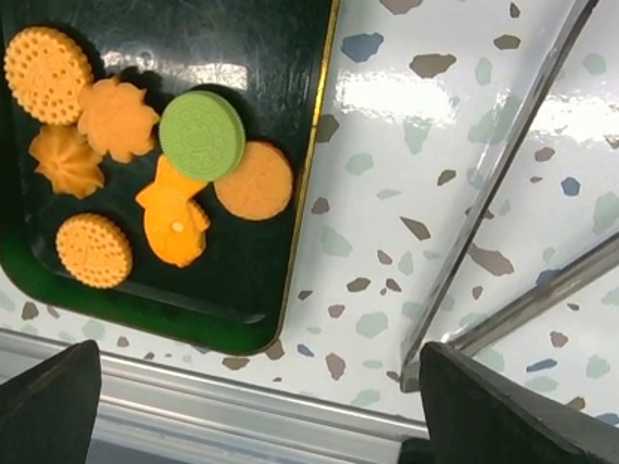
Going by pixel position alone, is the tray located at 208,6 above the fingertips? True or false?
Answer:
True.
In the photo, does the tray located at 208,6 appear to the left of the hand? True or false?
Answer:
True.
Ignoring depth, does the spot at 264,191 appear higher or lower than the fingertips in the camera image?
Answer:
Higher.
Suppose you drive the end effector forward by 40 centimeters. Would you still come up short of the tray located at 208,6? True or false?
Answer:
False.
